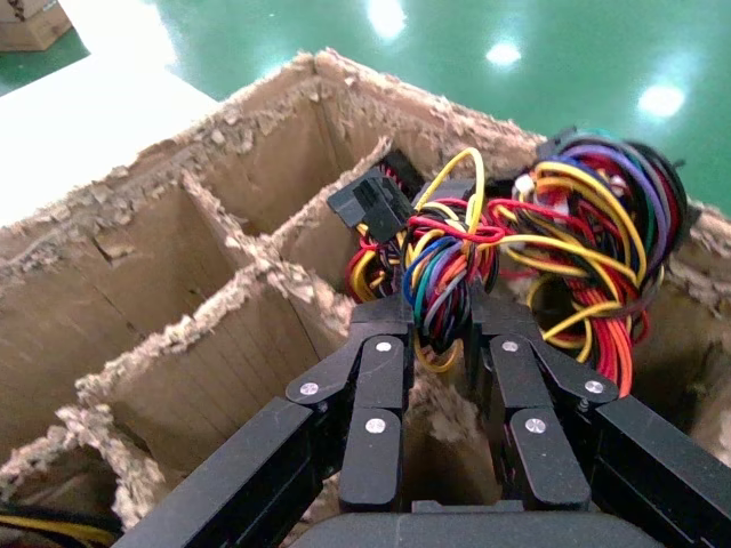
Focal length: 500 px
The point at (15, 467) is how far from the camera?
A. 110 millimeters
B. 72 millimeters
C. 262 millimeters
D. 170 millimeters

D

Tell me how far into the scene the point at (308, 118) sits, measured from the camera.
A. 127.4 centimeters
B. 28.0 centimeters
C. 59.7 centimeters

B

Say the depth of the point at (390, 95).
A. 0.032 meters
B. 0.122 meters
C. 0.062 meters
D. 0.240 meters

D

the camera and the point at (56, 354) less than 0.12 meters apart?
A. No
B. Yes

A

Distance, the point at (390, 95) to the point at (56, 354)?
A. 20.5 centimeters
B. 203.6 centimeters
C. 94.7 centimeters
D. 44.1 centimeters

A

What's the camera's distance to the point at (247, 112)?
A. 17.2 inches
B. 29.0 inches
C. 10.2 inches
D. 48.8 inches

C

